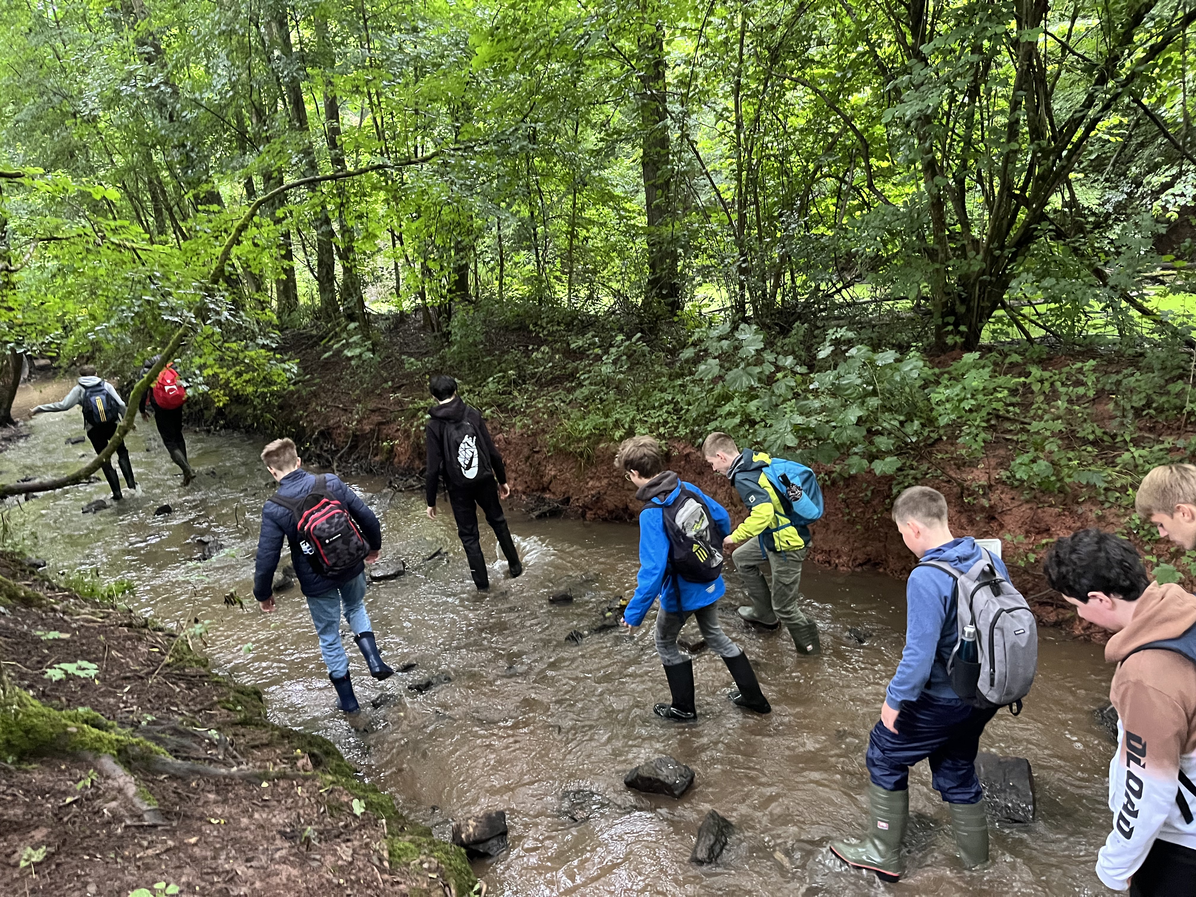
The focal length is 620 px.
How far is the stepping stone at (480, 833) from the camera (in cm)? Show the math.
Edge pixels: (452, 833), (507, 833)
Physical size ≈ 31.8 cm
Size in pixels = 507 - 452 = 55 px
Depth = focal length * physical size / size in pixels = 620 * 31.8 / 55 = 358.5 cm
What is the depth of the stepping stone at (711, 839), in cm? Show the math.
Edge pixels: (722, 816), (697, 863)
Physical size ≈ 29.4 cm
Size in pixels = sqrt((722 - 697)^2 + (863 - 816)^2) = 53 px
Depth = focal length * physical size / size in pixels = 620 * 29.4 / 53 = 343.9 cm
